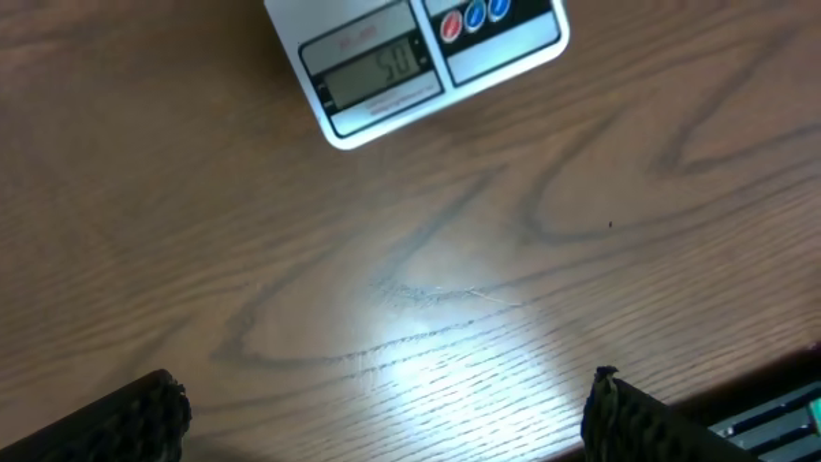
Question: lateral delta fingertips to the white digital kitchen scale at pixel [420, 55]
(in centimetres)
Answer: Something like 1.7 centimeters to the right.

Question: Which way, up or down in its own camera frame, should the end effector shift to point directly at the white digital kitchen scale at pixel [420, 55]?
Answer: Up.

Question: What forward distance along the tool axis separates the fingertips from the white digital kitchen scale at pixel [420, 55] (centimetres)?
Answer: Approx. 19.9 centimeters.

